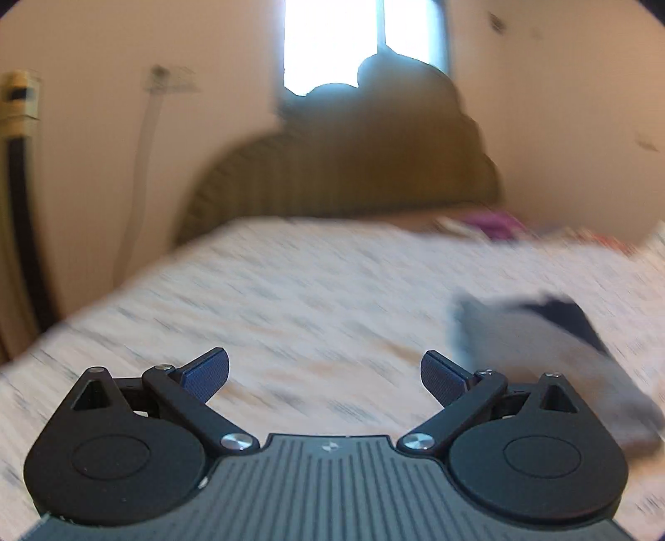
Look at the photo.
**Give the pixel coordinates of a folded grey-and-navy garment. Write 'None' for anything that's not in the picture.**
<537, 346>

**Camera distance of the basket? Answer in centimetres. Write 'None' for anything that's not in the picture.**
None

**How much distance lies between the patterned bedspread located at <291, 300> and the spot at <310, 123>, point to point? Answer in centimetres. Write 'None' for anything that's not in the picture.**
around 80 cm

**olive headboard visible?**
yes

